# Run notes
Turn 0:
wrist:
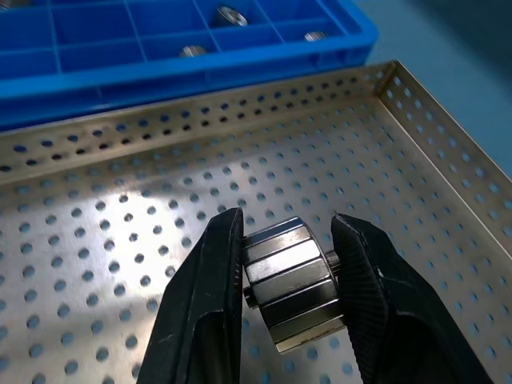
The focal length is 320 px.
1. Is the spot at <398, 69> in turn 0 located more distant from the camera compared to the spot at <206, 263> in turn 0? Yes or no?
yes
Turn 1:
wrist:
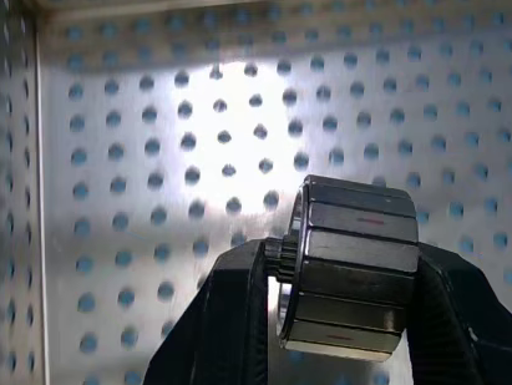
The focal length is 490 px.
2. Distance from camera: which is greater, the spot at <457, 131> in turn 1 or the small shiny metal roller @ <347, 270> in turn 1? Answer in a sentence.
From the camera's viewpoint, the farther of the spot at <457, 131> in turn 1 and the small shiny metal roller @ <347, 270> in turn 1 is the spot at <457, 131> in turn 1.
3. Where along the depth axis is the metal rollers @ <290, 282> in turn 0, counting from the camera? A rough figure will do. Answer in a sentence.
Looking through the camera, the metal rollers @ <290, 282> in turn 0 is about 8 cm away.
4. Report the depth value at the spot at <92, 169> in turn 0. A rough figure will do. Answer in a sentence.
In camera coordinates, the spot at <92, 169> in turn 0 has a depth of 21 cm.
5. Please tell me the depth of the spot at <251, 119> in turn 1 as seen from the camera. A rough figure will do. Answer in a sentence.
The spot at <251, 119> in turn 1 lies at roughly 20 cm from the camera.
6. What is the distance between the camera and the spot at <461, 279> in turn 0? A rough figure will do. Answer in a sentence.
The image puts the spot at <461, 279> in turn 0 at a depth of 21 cm.
